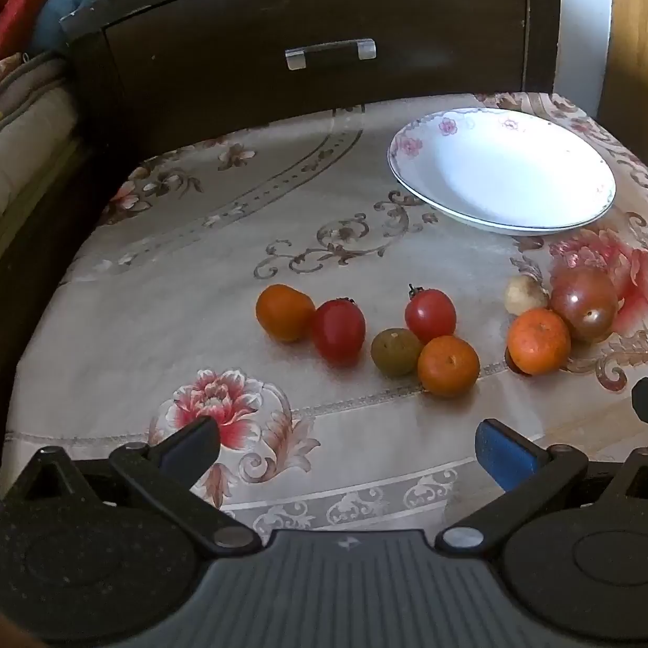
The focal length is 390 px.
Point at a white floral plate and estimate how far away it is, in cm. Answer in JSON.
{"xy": [508, 172], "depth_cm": 29.6}
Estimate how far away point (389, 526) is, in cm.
16.2
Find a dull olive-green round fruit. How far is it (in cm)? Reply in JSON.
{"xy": [395, 350], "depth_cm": 19.6}
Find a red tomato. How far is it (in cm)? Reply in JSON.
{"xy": [336, 322], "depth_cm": 20.4}
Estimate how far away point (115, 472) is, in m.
0.080
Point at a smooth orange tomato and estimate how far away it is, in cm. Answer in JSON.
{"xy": [447, 364], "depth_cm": 18.4}
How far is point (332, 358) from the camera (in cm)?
20.6
